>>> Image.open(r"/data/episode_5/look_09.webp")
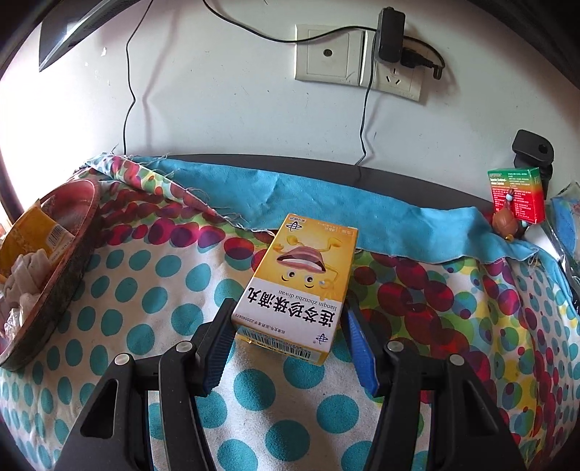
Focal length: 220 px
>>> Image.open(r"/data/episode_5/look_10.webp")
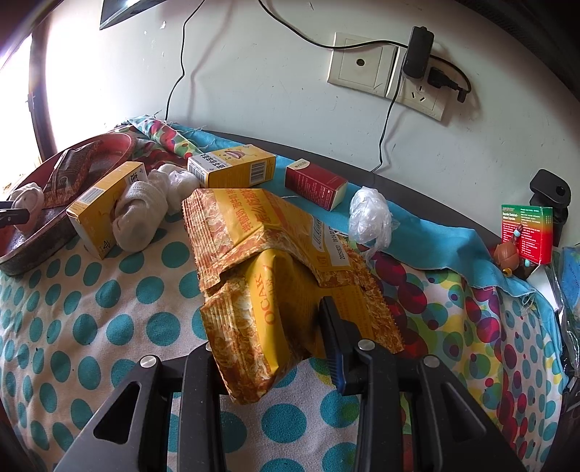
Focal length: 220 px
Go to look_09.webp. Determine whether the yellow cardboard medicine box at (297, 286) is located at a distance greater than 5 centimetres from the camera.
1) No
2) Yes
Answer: 2
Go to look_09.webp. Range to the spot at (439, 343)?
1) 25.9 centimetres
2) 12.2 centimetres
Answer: 2
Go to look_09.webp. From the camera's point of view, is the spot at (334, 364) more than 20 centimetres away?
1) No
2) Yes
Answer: 1
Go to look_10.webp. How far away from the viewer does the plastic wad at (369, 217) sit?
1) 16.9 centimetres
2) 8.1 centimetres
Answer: 1
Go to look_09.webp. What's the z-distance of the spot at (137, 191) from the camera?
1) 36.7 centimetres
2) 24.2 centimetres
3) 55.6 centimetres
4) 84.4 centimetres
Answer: 2
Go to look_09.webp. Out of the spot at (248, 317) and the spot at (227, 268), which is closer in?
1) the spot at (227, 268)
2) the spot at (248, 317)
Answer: 2
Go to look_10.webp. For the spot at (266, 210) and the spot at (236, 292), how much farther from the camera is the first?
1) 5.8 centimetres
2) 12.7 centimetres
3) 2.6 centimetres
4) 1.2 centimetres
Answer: 3
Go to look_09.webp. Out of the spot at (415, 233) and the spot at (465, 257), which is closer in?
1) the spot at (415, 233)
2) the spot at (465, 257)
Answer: 2
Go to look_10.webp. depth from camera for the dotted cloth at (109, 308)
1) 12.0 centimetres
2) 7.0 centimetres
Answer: 1
